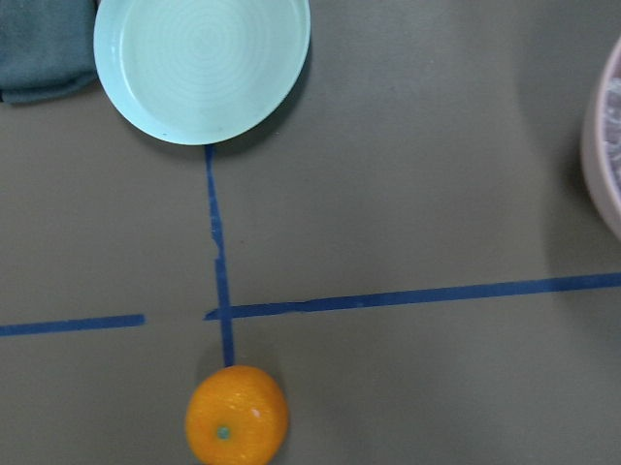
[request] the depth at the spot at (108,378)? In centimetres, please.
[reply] 38.7 cm
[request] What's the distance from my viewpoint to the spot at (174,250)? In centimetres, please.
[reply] 38.0 cm
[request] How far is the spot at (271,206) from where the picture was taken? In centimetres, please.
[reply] 36.8 cm
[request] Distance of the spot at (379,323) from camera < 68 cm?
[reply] Yes
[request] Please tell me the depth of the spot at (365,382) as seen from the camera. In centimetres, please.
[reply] 35.0 cm
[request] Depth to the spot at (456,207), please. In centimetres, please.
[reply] 34.4 cm
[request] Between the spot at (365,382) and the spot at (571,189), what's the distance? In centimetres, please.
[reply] 21.2 cm
